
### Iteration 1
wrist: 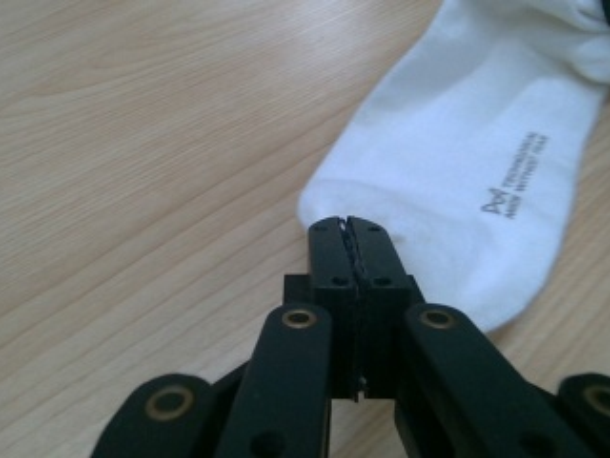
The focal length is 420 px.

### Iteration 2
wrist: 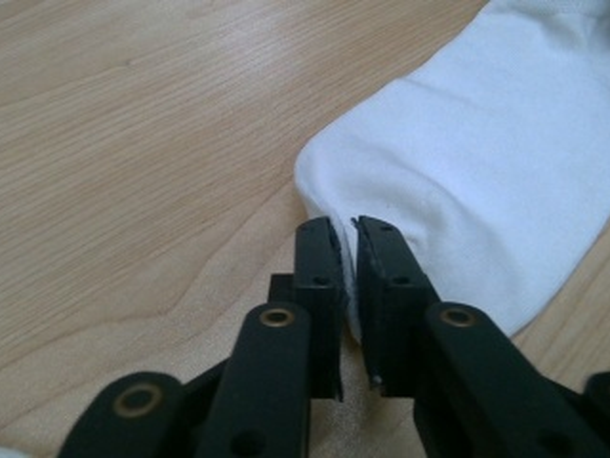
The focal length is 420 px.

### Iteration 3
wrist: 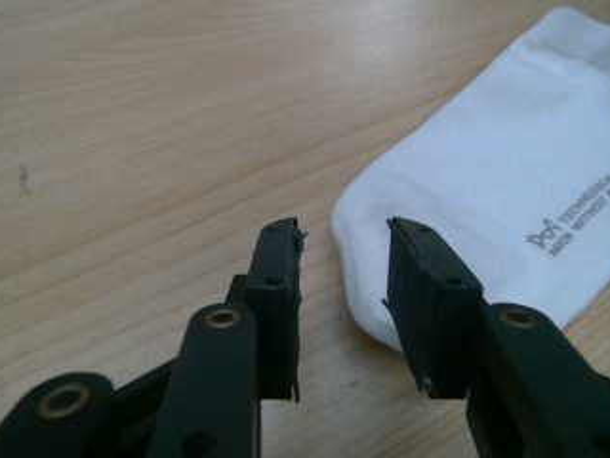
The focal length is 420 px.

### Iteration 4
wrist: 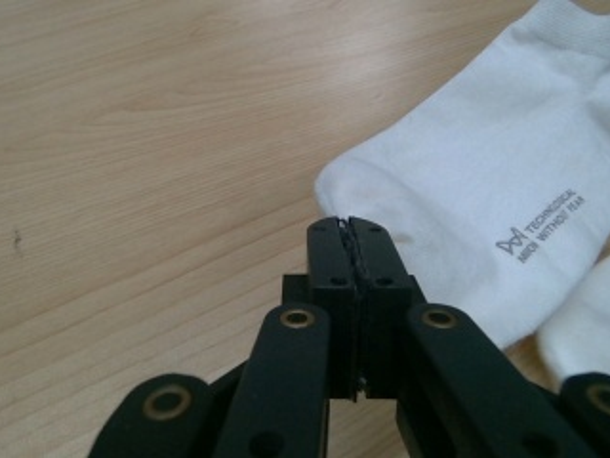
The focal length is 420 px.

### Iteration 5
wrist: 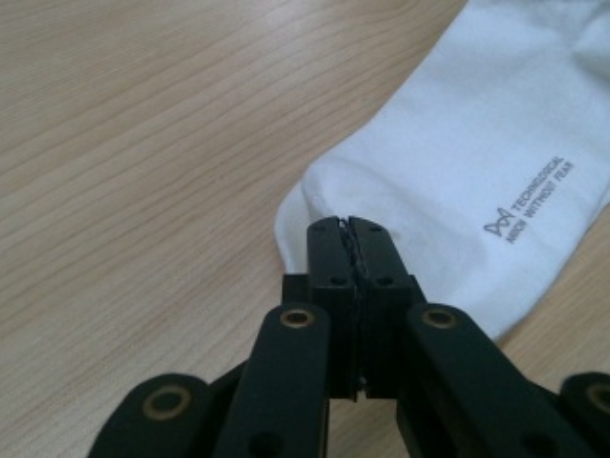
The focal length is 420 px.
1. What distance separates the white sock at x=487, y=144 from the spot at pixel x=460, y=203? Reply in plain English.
Estimated: 3 centimetres.
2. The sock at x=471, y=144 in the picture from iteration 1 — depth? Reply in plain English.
Looks like 15 centimetres.
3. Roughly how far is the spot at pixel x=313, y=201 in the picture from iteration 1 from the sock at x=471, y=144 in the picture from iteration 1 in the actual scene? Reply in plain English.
They're about 7 centimetres apart.
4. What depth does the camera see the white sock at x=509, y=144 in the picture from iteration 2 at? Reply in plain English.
The depth is 13 centimetres.
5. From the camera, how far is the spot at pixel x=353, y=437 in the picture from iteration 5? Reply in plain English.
Depth: 12 centimetres.
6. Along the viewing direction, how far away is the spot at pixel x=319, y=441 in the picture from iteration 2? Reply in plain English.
About 10 centimetres from the camera.
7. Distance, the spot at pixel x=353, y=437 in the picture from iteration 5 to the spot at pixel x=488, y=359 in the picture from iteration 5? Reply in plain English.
It comes to 7 centimetres.
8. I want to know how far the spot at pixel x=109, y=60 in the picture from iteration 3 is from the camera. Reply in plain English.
19 centimetres or so.
